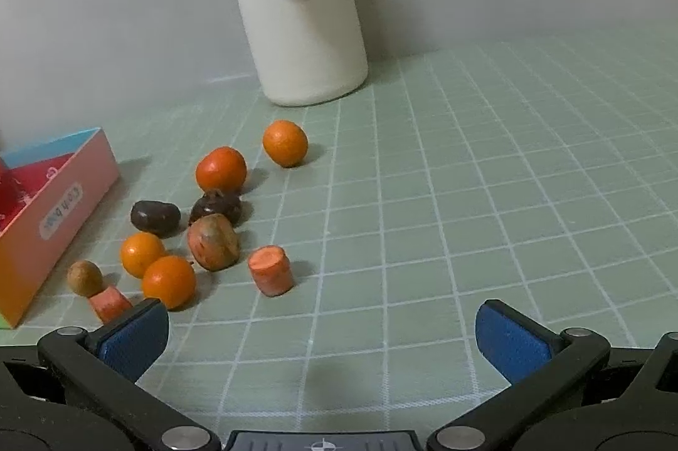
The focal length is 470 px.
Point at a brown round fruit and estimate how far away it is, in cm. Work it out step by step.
Pixel: (214, 245)
Endpoints: (201, 217), (225, 267)
Apparent size = √((225 - 201)² + (267 - 217)²) = 55 px
Real size ≈ 3.5 cm
Distance = focal length × real size / apparent size = 470 × 3.5 / 55 = 29.9 cm
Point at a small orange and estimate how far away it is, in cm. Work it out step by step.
Pixel: (284, 140)
Endpoints: (268, 126), (302, 160)
Apparent size = √((302 - 268)² + (160 - 126)²) = 48 px
Real size ≈ 3.9 cm
Distance = focal length × real size / apparent size = 470 × 3.9 / 48 = 38.2 cm
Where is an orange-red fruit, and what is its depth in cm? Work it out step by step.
Pixel: (221, 168)
Endpoints: (195, 169), (246, 169)
Apparent size = 246 - 195 = 51 px
Real size ≈ 4.0 cm
Distance = focal length × real size / apparent size = 470 × 4.0 / 51 = 36.9 cm
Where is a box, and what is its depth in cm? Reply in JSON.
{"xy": [9, 245], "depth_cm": 28.6}
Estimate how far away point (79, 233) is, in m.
0.377
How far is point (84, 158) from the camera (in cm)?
40.1
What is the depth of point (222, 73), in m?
0.652
